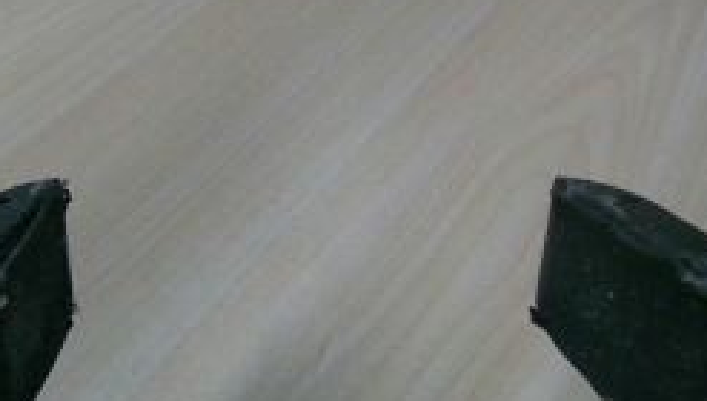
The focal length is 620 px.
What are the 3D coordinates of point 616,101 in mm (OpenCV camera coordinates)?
(84, -32, 214)

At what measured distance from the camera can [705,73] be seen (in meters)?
0.23

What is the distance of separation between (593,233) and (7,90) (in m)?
0.18

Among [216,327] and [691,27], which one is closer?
[216,327]

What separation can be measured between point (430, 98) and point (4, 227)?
15.4 cm

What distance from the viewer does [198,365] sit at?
14.8 cm

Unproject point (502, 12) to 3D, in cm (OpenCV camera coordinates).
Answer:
(5.3, -6.8, 23.3)

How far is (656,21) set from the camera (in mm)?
239

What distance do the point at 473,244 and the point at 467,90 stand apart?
0.06m

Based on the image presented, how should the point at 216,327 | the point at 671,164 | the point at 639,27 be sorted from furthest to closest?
the point at 639,27, the point at 671,164, the point at 216,327

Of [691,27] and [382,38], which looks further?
[691,27]

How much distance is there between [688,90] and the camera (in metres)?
0.22

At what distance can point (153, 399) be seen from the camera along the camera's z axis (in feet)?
0.47

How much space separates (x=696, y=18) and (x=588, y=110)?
0.07 m

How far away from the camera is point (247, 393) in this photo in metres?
0.15

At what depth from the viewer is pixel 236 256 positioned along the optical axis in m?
0.17

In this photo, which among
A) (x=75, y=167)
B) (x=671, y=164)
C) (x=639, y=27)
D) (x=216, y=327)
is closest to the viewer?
(x=216, y=327)

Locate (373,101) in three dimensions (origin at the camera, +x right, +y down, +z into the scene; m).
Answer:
(0.006, -0.032, 0.202)

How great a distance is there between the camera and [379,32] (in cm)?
22.0

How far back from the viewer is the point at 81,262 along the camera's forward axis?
158 millimetres

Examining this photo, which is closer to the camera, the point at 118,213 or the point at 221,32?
the point at 118,213

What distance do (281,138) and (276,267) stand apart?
4.4 centimetres
